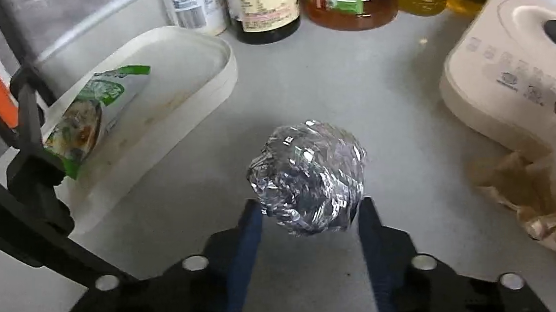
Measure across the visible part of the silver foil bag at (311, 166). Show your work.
True span ≈ 4.4 cm
Edges: (287, 227), (328, 124)
Apparent span = √((328 - 287)² + (227 - 124)²) = 111 px
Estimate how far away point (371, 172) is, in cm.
15.1
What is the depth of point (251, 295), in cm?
11.5
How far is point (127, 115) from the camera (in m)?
0.167
